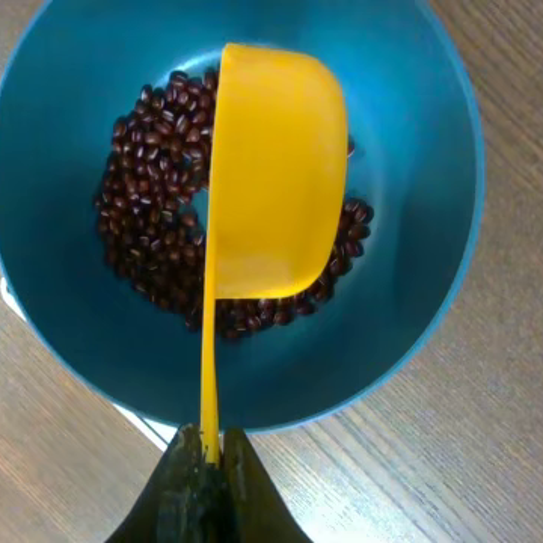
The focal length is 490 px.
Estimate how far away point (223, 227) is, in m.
0.11
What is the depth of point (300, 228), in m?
0.11
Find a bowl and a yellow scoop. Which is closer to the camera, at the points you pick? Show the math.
Bowl: pixel (106, 47), depth ≈ 19.2 cm
Yellow scoop: pixel (276, 175), depth ≈ 10.5 cm
Depths: 10.5 < 19.2
Answer: yellow scoop
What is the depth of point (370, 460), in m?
0.27
